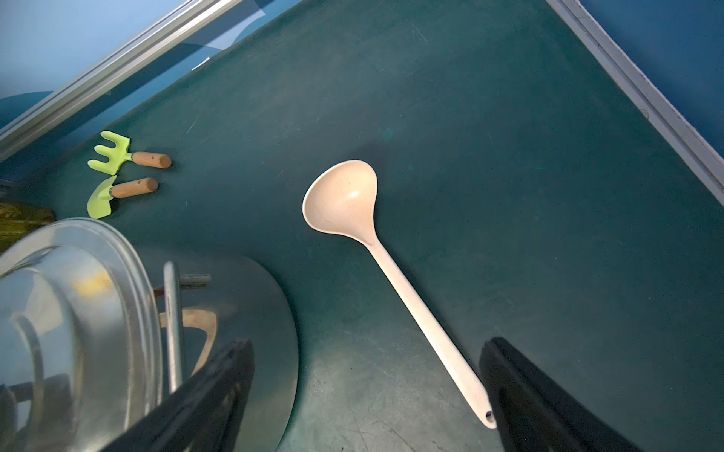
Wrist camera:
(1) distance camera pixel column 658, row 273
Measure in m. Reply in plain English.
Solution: Looking through the camera, pixel column 658, row 273 is about 0.221 meters away.
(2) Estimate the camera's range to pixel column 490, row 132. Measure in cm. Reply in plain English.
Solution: Pixel column 490, row 132 is at a depth of 29.8 centimeters.
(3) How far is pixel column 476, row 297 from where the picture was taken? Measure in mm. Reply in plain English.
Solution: From the viewpoint of this photo, pixel column 476, row 297 is 258 millimeters away.
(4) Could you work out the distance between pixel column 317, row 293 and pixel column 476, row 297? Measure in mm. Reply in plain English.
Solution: The real-world distance between pixel column 317, row 293 and pixel column 476, row 297 is approximately 178 millimeters.
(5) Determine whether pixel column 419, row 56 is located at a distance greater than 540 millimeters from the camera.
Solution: no
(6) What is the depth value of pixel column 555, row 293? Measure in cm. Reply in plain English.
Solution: The distance between the lens and pixel column 555, row 293 is 23.9 centimeters.
